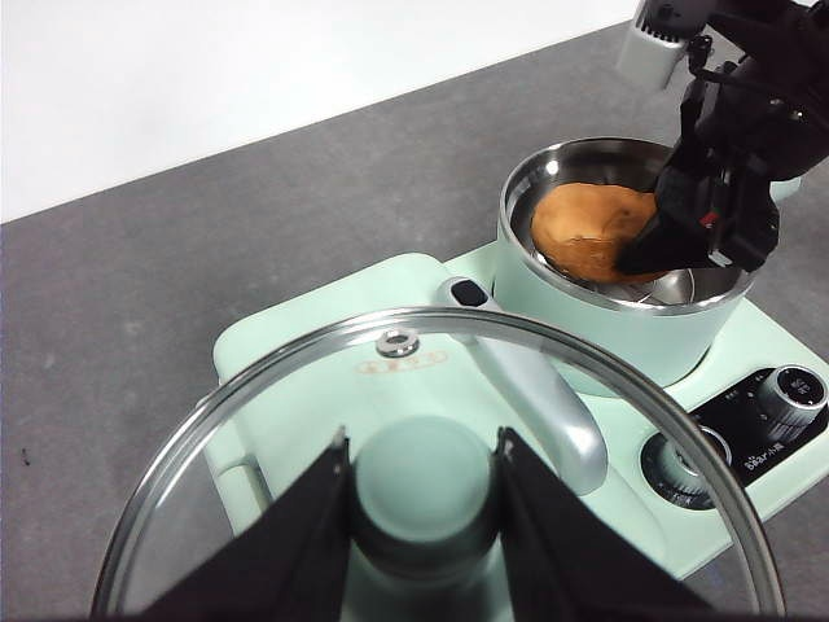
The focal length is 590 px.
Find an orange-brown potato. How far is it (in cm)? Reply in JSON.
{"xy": [586, 223], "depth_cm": 36.2}
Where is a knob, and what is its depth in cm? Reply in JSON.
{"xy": [793, 394], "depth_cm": 35.8}
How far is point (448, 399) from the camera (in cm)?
33.1
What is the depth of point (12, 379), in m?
0.453
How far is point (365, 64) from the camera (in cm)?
66.8
